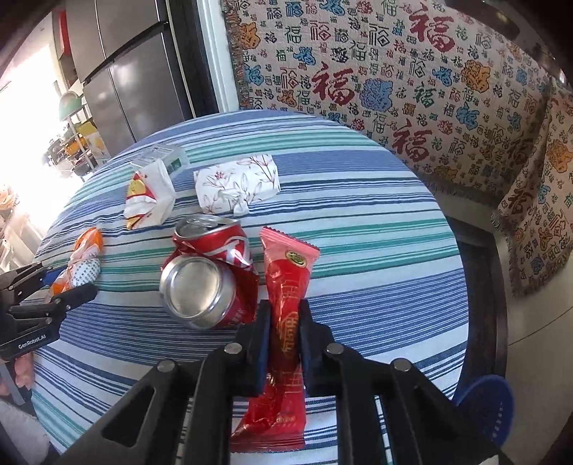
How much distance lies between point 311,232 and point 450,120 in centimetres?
55.2

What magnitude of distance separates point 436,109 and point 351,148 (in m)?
0.380

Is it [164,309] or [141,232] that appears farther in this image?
[141,232]

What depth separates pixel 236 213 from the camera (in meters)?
0.201

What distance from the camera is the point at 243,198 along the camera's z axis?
0.197 m

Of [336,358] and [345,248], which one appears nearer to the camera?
[336,358]

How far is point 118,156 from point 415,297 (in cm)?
55.6

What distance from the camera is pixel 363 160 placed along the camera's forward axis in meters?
0.256

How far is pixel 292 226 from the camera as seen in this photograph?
19.5 centimetres

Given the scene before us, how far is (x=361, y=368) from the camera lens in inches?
2.54

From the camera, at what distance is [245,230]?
0.640 ft

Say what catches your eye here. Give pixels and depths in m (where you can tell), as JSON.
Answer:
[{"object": "patterned cloth", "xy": [394, 89], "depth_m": 0.391}, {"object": "blue mesh basket", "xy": [484, 404]}, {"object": "long red snack wrapper", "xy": [288, 286], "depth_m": 0.121}, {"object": "crushed red can", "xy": [208, 275], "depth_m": 0.139}, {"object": "grey fridge", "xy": [136, 60]}]

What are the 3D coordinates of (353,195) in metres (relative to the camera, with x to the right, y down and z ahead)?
(0.073, -0.053, 0.216)

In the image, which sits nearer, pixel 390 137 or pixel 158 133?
pixel 158 133

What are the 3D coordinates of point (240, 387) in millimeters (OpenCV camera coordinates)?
(-14, 48, 63)

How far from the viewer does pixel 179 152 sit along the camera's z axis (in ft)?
0.825

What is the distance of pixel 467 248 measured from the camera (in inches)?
25.39

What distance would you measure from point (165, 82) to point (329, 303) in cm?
83.0
